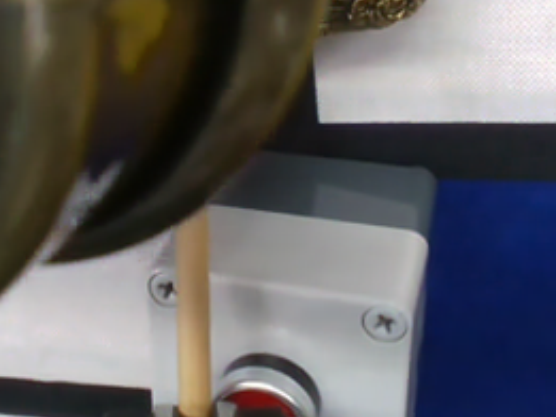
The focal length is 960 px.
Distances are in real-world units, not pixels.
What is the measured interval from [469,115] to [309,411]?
10.8cm

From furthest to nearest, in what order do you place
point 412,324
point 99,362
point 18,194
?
point 99,362
point 412,324
point 18,194

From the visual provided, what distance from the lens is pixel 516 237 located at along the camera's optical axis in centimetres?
32.6

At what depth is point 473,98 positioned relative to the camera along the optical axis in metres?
0.306

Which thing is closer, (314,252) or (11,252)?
(11,252)

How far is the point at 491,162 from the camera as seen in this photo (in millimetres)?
316

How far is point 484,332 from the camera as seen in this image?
347mm

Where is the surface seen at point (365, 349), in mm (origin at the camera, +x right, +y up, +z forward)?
(23, -38, 262)

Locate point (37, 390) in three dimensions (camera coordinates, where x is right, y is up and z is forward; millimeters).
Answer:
(-104, -78, 414)

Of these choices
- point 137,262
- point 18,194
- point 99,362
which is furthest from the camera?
point 99,362

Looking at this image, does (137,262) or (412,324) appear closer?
(412,324)

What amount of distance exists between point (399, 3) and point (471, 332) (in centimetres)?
13.8

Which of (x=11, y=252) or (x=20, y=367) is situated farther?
(x=20, y=367)

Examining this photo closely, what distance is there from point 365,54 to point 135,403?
0.183 m

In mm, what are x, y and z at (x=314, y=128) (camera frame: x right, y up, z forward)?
(12, 27, 324)

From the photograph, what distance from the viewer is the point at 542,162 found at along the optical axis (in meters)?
0.312

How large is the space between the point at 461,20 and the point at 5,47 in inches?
10.48

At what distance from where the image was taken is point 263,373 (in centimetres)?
26.6

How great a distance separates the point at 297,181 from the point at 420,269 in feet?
0.187

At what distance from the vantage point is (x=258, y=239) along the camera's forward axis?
0.281 meters

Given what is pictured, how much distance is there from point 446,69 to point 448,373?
0.118m

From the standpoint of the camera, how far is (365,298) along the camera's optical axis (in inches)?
10.13

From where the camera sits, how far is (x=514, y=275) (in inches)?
13.13
